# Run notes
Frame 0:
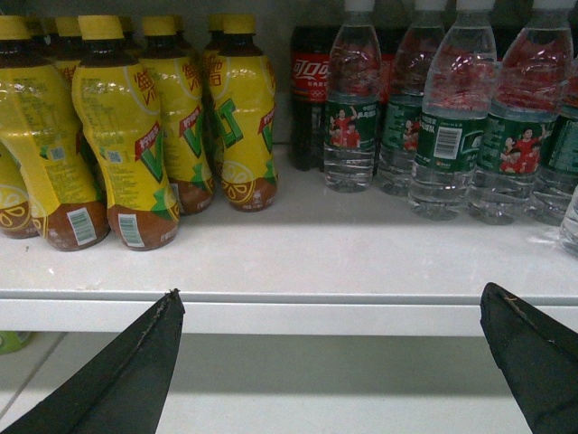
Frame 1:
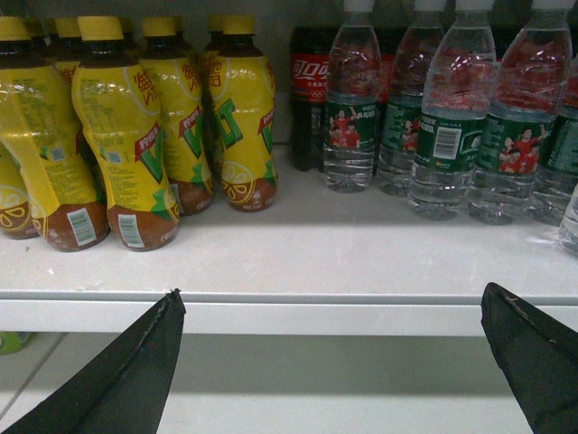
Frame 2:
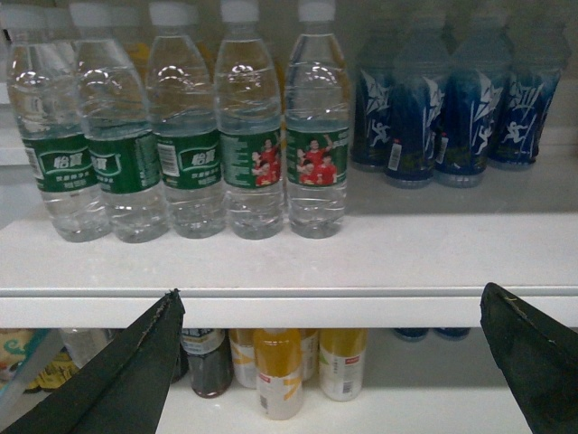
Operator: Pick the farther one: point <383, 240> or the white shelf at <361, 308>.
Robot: Point <383, 240>.
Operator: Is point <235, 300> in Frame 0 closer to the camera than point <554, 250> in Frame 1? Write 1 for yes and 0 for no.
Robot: 1
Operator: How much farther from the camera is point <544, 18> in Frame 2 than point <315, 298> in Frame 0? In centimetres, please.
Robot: 14.8 centimeters.
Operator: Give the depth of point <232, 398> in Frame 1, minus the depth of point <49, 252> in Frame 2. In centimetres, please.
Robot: 11.8 centimeters.
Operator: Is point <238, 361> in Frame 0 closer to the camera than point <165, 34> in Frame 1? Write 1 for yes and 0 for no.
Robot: 0
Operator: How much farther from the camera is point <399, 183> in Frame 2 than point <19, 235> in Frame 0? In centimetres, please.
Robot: 12.5 centimeters.
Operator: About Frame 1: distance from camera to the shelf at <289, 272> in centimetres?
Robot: 33.4 centimeters.
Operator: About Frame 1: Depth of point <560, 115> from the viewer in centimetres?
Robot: 35.7 centimeters.
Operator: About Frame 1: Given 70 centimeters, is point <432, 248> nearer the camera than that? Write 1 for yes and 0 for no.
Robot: 1
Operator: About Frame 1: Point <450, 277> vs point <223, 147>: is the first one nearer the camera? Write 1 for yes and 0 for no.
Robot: 1
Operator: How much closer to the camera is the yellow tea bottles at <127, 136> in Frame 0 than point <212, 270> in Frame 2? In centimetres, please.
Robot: 4.9 centimeters.
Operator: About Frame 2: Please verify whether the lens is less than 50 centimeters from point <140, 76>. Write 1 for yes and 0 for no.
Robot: 1
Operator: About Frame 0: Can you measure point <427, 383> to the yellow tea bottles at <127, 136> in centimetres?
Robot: 48.8 centimeters.
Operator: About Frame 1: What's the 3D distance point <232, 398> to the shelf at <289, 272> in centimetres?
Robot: 26.3 centimeters.
